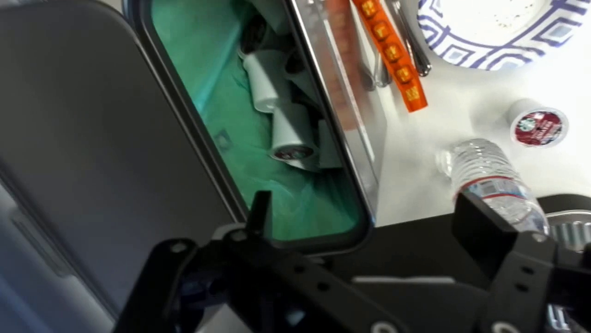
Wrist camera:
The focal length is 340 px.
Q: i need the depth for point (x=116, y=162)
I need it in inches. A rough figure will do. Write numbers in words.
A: ten inches
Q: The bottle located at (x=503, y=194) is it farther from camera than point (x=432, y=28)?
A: nope
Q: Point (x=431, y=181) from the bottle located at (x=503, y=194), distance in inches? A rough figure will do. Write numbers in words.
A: six inches
